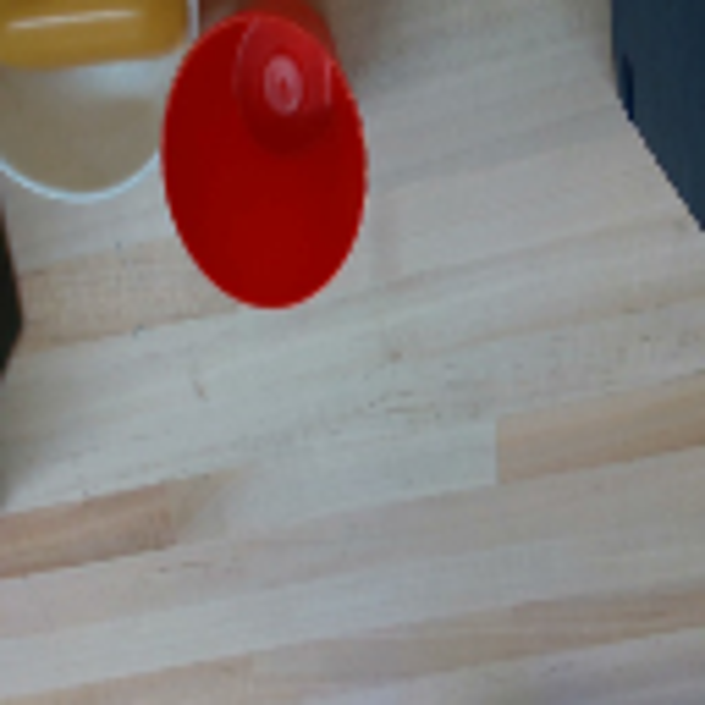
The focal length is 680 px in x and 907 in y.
(1) Does the spot at column 79, row 112 sit beyond the 33 inches mark from the camera? True or false?
Solution: False.
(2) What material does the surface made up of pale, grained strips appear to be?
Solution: Wood
(3) How far is the point at column 52, row 531 from me, looking through this camera?
Solution: About 15.9 inches.
(4) In this picture, how far from the camera is the red cup at column 261, row 151?
Solution: About 14.0 inches.
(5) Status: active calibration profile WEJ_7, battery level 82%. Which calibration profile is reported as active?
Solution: WEJ_7
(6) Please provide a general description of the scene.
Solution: The photo looks down at a light wooden surface, with a red item with an oval outline near the top. Beside it, at the upper left, is a pale rounded container with something yellow at the image's edge. Dark objects are partly visible at the left edge and in the upper right corner, and most of the surface is clear.
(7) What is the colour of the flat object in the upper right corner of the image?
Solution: The object in the upper right corner is dark blue-grey.
